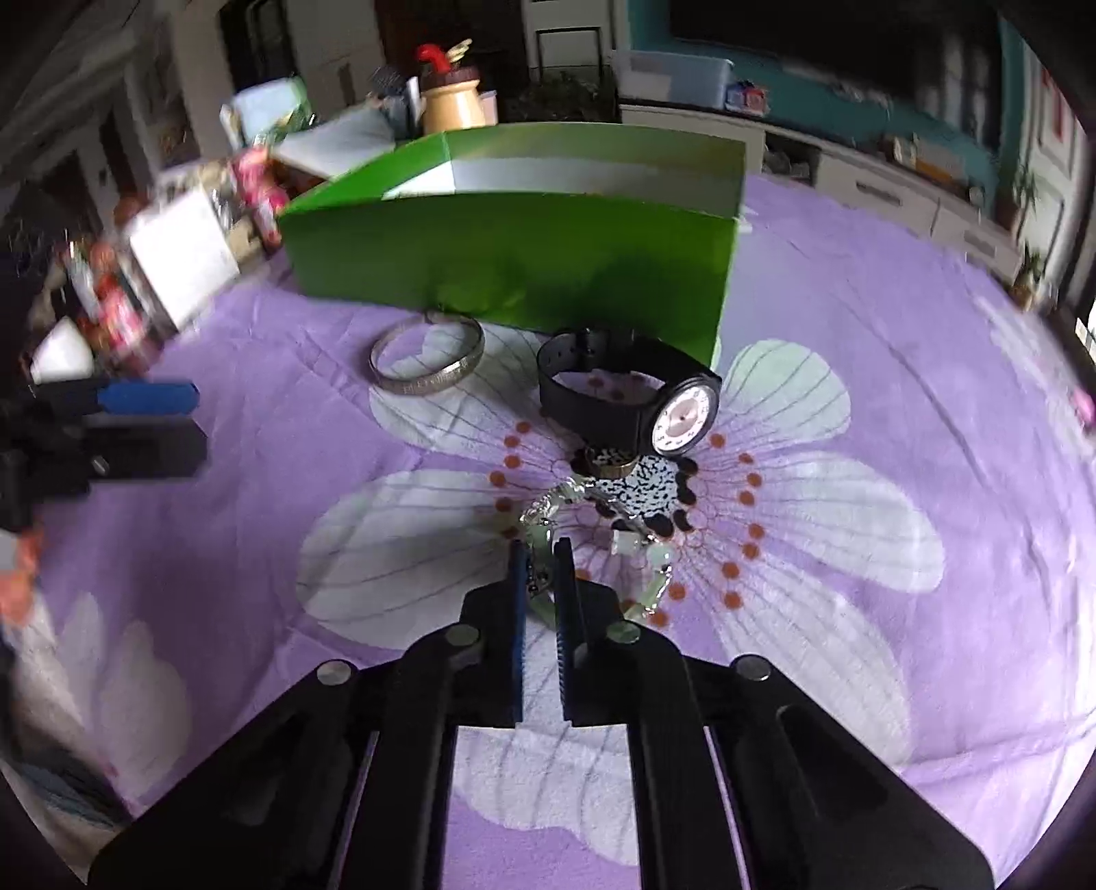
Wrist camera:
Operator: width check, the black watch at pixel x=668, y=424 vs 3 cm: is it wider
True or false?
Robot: True.
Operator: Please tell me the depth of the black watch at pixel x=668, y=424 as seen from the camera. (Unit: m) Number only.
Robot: 0.138
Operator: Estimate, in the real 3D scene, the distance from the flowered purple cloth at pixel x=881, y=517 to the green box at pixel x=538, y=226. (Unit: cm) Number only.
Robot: 18.0
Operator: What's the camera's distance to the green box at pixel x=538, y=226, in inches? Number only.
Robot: 6.1
